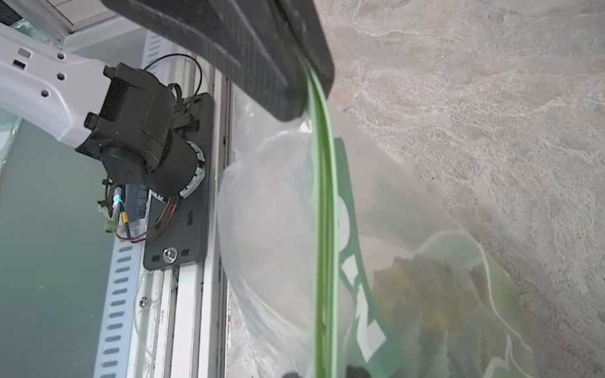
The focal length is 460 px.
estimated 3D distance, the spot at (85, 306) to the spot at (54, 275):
6.9 cm
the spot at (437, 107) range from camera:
46.2 cm
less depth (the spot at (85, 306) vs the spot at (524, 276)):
the spot at (524, 276)
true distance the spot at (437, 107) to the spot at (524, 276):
17.2 cm
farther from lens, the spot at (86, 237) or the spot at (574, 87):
the spot at (86, 237)
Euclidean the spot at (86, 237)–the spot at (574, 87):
55.7 cm
